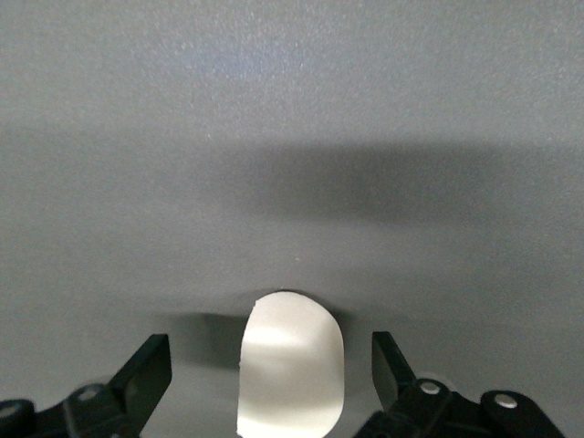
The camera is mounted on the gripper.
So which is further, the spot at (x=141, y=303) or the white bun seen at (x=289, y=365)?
Probably the spot at (x=141, y=303).
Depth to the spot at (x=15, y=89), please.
It's 14.2 cm away.
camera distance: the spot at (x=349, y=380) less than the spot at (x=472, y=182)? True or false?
False.
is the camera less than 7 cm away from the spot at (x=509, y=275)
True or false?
False.
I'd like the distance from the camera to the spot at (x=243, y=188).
14.6 cm from the camera.
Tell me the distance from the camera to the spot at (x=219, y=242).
Close to 15.4 cm.
